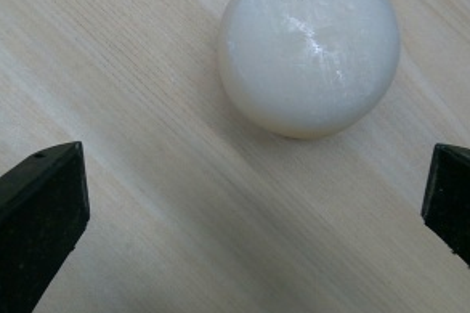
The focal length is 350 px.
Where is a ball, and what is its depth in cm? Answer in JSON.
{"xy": [308, 42], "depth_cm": 11.2}
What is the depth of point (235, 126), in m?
0.152
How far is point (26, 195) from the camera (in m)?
0.066
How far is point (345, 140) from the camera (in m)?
0.154
